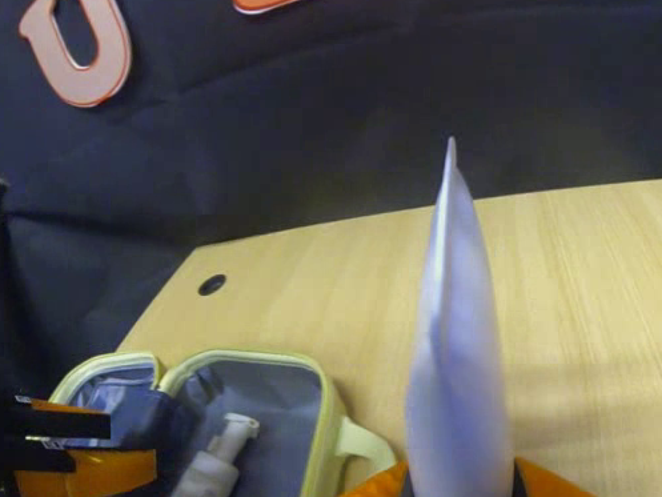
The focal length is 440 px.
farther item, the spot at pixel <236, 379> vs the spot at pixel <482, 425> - The spot at pixel <236, 379>
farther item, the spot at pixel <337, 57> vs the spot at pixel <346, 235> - The spot at pixel <346, 235>
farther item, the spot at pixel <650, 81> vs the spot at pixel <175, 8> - The spot at pixel <175, 8>
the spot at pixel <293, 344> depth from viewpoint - 51 cm
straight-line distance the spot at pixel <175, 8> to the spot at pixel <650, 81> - 61 cm
